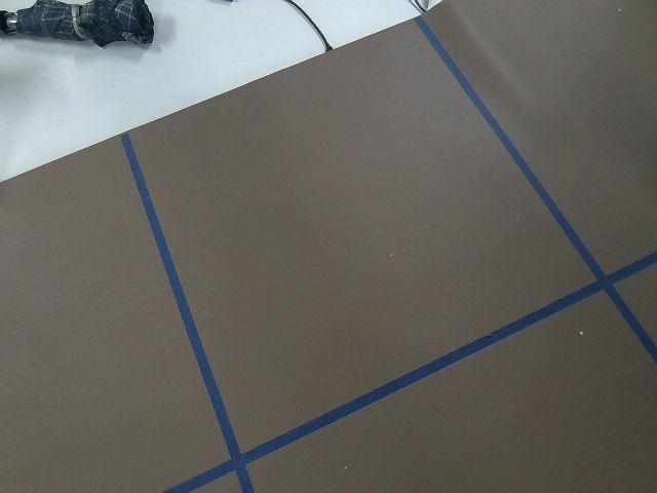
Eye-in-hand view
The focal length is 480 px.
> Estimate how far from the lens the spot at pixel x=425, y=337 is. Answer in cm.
around 47.8 centimeters
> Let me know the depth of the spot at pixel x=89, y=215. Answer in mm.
around 547 millimeters
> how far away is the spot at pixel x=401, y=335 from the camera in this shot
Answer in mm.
around 480 millimeters
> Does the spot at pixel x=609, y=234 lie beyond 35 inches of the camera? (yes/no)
no
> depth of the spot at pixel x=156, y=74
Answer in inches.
around 29.4 inches
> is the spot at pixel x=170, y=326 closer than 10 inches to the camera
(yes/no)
no
